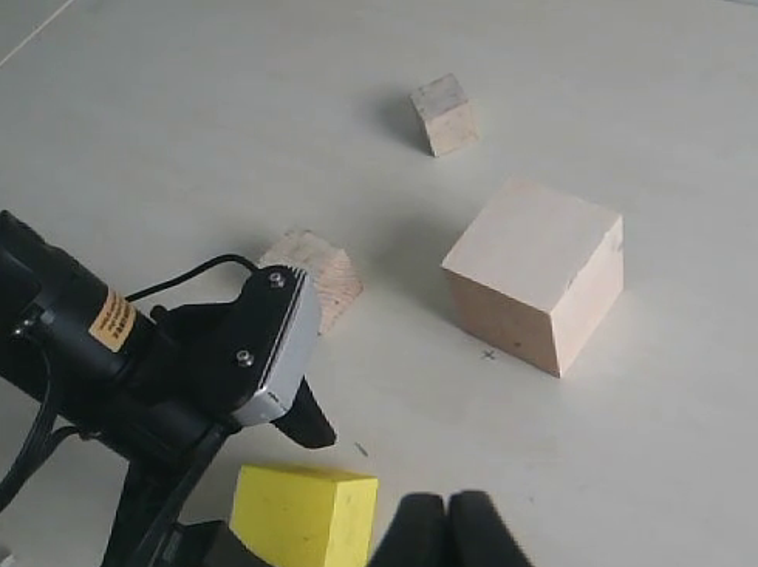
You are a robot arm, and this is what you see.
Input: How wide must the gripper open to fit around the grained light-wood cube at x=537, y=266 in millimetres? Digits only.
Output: 108
